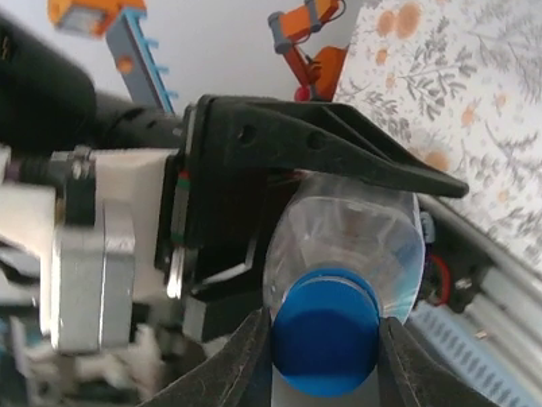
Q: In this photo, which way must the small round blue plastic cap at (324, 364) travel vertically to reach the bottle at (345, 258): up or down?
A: up
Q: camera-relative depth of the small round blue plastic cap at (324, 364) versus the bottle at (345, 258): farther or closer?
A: closer
